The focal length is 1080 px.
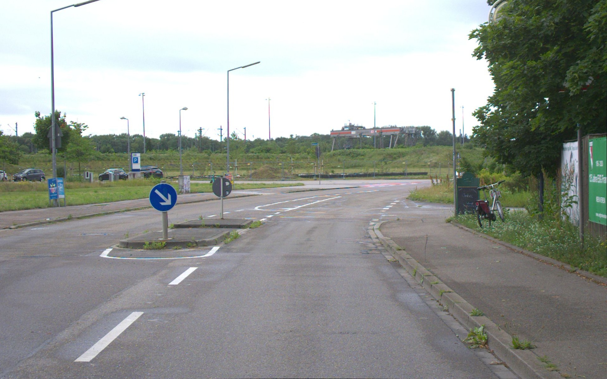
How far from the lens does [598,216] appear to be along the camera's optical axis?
2018cm

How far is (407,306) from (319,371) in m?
4.43

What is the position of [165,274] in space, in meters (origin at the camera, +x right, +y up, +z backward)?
(-2.08, -1.35, -16.55)

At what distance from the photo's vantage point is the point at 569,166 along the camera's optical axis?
23.5m

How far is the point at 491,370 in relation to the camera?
8.74m

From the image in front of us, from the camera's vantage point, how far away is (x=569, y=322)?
10.2 m

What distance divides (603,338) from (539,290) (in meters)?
3.81

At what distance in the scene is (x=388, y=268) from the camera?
1801 cm

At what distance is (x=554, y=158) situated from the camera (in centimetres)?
2305

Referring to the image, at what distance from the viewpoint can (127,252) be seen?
21.4 metres

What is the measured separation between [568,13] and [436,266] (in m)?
4.31

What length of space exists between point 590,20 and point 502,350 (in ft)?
23.6

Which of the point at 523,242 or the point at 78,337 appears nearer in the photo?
the point at 78,337

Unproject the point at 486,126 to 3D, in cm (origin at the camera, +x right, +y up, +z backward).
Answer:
(409, 131, -2397)

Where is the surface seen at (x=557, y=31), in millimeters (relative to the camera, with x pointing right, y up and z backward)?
(3443, 2057, -14542)

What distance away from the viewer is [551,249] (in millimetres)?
17166

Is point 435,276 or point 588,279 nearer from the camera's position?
point 588,279

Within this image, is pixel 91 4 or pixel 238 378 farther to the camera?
pixel 91 4

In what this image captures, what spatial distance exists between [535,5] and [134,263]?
320 inches

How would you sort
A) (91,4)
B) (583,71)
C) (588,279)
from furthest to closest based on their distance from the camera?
(91,4) > (583,71) > (588,279)

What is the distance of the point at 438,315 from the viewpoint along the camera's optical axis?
39.2 ft

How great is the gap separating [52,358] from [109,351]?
1.82 ft

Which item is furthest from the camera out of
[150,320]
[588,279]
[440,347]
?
[588,279]
